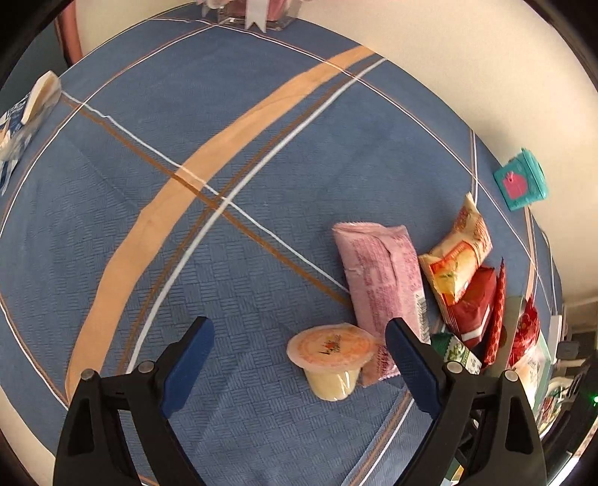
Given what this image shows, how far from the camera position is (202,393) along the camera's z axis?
0.370ft

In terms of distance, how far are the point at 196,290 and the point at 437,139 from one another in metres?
0.301

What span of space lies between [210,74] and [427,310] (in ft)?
0.978

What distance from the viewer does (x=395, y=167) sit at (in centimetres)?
18.6

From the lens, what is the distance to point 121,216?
120 millimetres

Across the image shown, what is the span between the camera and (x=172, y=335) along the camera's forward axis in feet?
0.381

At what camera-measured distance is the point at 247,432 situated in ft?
0.371

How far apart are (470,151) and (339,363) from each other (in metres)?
0.347

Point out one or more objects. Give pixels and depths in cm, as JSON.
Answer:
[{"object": "plaid tablecloth", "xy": [186, 111], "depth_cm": 14.8}, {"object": "pink packet", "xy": [381, 272], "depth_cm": 12.2}, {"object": "peach-lidded jelly cup", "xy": [331, 351], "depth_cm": 11.2}]

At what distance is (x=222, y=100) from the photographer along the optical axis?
0.521 feet

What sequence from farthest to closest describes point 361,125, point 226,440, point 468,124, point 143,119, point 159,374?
point 468,124
point 361,125
point 143,119
point 226,440
point 159,374

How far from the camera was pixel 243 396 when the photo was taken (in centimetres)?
11.9

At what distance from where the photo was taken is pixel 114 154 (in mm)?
125

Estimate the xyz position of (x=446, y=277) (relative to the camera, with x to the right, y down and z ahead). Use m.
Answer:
(0.112, 0.016, 0.147)

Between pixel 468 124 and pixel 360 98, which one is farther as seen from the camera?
pixel 468 124

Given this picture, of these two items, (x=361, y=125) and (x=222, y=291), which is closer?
(x=222, y=291)

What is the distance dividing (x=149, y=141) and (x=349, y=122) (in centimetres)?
17.5

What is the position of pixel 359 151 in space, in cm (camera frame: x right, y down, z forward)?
(5.4, -9.2, 17.9)
